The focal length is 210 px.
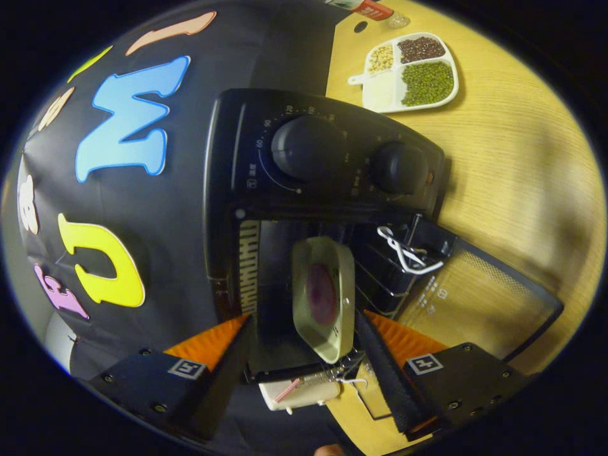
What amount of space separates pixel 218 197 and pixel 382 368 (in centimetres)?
13.0

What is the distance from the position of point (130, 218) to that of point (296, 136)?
415 mm

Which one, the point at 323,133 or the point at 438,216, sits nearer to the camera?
the point at 323,133

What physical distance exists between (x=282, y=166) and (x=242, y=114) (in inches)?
1.38

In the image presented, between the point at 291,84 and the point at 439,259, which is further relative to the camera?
the point at 291,84

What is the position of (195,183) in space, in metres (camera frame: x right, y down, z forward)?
(-0.196, -0.093, 0.323)

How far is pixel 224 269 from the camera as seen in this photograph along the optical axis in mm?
107

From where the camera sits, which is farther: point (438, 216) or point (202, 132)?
point (202, 132)

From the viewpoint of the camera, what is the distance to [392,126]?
10.1 centimetres

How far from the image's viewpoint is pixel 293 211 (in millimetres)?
104

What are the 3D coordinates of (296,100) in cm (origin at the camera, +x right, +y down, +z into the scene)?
(-0.4, -7.0, 8.0)

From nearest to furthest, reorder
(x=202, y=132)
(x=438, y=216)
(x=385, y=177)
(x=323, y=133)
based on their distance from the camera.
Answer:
(x=323, y=133), (x=385, y=177), (x=438, y=216), (x=202, y=132)

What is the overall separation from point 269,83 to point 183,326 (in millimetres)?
747

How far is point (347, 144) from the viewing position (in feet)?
0.312

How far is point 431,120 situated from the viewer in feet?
0.470

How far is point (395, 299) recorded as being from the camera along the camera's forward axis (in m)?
0.129

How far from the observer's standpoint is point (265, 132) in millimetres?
83

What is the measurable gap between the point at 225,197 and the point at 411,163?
3.97 inches

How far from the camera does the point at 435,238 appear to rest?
12.0cm

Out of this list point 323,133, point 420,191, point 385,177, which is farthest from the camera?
point 420,191

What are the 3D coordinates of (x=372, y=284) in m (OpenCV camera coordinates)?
(0.057, 0.052, 0.155)

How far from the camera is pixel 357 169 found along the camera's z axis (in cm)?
10.3

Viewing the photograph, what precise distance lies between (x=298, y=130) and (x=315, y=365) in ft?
0.986
